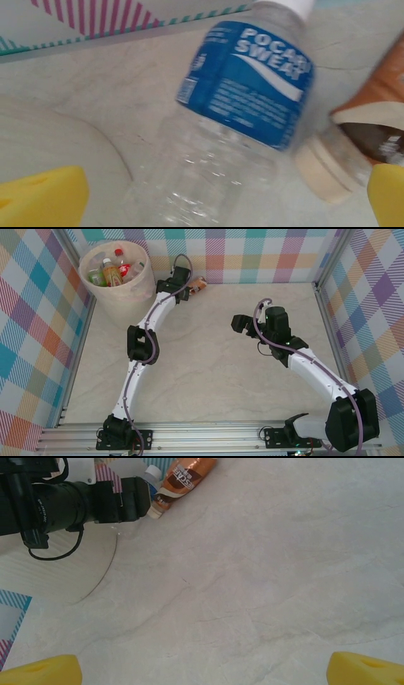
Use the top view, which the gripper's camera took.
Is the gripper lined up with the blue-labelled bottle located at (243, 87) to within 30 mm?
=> Yes
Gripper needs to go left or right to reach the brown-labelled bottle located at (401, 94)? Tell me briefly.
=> Hmm, right.
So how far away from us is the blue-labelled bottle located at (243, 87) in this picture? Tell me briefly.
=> Depth: 123 mm.
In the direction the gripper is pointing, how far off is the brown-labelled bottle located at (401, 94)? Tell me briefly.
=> 33 mm in the pointing direction.
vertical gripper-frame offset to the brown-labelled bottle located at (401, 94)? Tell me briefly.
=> 13 mm up relative to the gripper axis.
